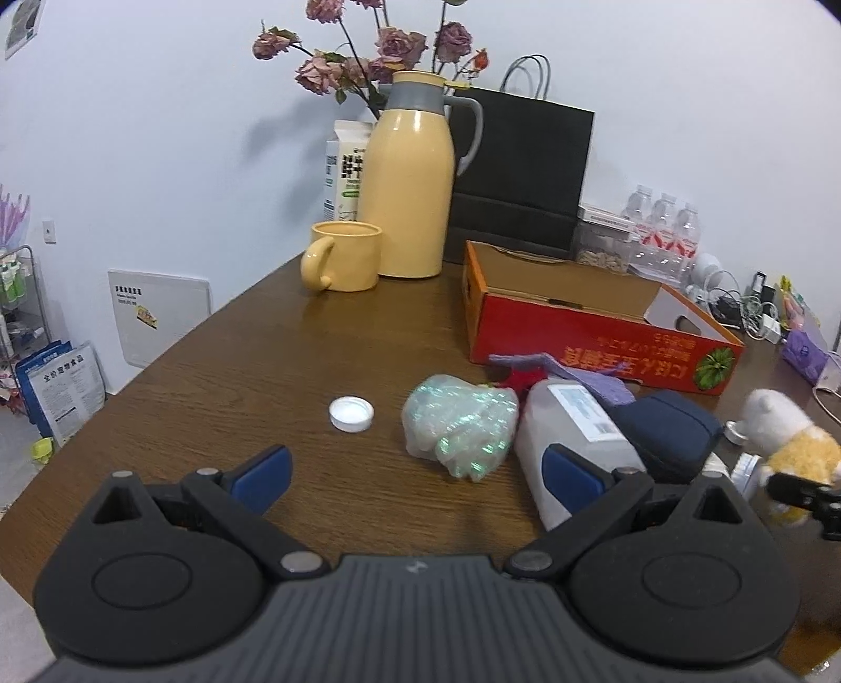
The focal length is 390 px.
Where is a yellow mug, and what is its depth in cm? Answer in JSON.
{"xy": [340, 259], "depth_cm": 47.5}
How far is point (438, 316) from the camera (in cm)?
46.3
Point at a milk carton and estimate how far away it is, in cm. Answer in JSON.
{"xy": [346, 148], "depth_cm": 56.4}
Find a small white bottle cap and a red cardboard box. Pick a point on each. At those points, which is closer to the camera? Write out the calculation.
Small white bottle cap: pixel (351, 413), depth ≈ 26.8 cm
Red cardboard box: pixel (597, 319), depth ≈ 33.4 cm
Comparison: 26.8 < 33.4
Closer to the camera: small white bottle cap
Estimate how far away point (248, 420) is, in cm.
26.1
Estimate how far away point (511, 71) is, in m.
0.61
